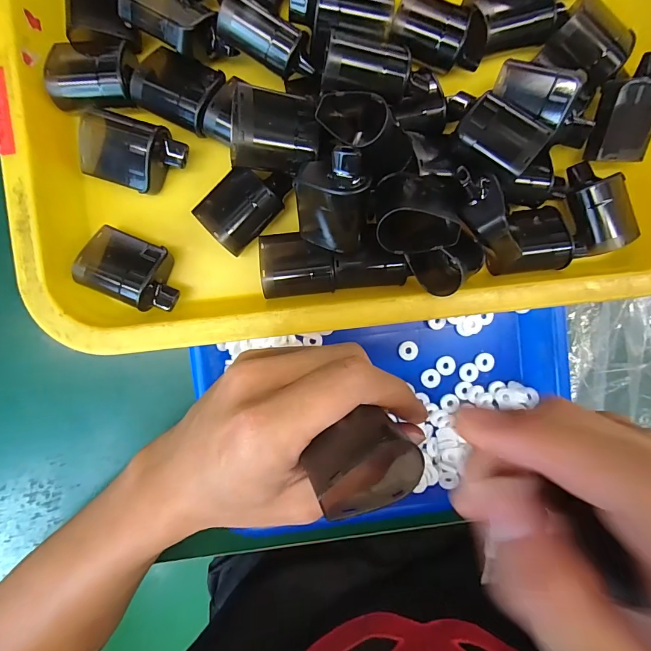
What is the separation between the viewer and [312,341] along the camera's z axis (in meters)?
0.26

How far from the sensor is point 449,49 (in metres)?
0.20

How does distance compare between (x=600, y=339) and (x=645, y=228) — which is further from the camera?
(x=600, y=339)

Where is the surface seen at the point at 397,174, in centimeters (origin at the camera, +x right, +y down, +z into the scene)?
(3.8, -8.0, 19.1)

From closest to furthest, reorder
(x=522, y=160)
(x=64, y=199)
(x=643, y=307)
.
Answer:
(x=522, y=160) → (x=64, y=199) → (x=643, y=307)

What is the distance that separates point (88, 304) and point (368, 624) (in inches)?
11.35

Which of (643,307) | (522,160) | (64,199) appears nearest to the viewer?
(522,160)

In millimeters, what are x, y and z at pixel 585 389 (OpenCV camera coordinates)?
(186, 46, 268)

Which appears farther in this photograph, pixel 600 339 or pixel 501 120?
pixel 600 339

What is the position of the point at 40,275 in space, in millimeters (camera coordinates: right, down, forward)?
(-151, -27, 190)

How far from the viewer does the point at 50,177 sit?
0.647ft

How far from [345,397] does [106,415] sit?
212 millimetres

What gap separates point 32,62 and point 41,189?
69 millimetres

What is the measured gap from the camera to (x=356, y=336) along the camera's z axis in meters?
0.26

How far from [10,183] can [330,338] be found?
0.658 feet

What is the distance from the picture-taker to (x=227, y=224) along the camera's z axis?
0.655 feet

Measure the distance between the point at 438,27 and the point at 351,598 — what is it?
1.283ft

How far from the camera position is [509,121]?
0.19 meters

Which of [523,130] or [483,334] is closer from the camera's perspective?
[523,130]

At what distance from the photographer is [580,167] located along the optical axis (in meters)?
0.22

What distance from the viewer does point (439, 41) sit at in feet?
0.65

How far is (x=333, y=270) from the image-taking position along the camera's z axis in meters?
0.21

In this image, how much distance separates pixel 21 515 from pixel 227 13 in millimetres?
347
